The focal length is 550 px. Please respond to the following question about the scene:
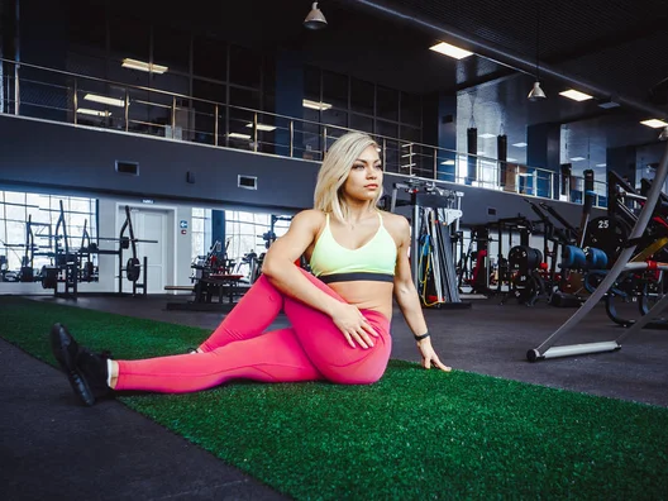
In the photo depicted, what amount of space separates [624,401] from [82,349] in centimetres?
173

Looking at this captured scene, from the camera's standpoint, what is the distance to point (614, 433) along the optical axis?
56.2 inches

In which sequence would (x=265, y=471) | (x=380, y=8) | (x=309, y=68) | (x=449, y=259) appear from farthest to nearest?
1. (x=309, y=68)
2. (x=380, y=8)
3. (x=449, y=259)
4. (x=265, y=471)

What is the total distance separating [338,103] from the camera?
14.6 metres

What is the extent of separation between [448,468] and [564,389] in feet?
3.73

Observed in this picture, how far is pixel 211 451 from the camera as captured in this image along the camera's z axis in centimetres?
128

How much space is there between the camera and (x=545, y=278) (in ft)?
29.8

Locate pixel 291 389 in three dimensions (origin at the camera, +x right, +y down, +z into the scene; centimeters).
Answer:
(-15, 48, 191)

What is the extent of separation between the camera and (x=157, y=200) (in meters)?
10.3

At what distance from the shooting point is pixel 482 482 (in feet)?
3.49

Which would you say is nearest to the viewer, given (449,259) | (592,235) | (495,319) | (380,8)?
(592,235)

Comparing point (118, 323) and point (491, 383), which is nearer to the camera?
point (491, 383)

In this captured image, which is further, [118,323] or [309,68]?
[309,68]

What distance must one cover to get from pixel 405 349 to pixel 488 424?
173cm

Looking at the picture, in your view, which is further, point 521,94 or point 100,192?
point 521,94

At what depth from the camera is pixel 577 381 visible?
7.38ft

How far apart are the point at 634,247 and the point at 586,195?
11.1 feet

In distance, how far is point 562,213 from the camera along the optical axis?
16.1 meters

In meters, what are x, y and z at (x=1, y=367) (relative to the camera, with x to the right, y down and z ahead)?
(-1.48, 0.52, 2.48)

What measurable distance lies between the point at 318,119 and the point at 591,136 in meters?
9.22

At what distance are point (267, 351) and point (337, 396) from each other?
0.28m

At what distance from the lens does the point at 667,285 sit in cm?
972

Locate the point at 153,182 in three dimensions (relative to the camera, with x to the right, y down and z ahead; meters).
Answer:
(-3.25, -1.22, 9.96)
